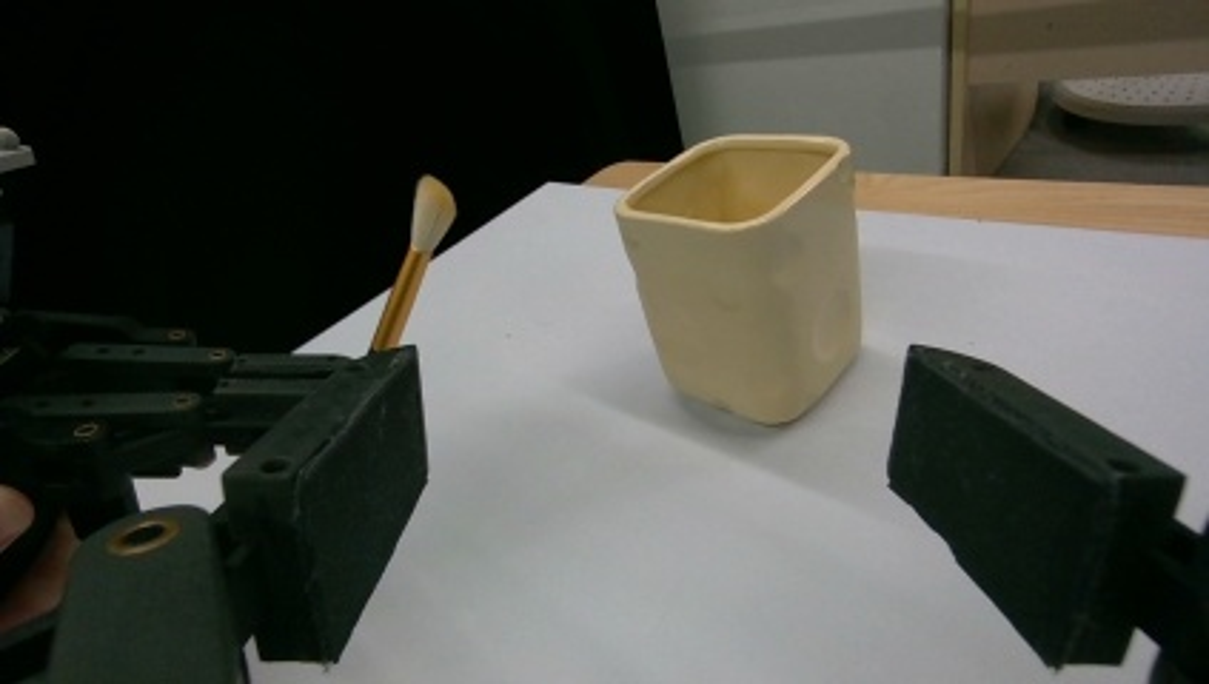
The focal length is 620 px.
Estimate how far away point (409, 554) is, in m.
0.290
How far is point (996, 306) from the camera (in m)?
0.311
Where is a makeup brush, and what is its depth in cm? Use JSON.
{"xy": [434, 209], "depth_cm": 17.8}
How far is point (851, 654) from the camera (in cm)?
20.1
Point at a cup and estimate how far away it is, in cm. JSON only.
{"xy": [754, 312], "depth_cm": 24.4}
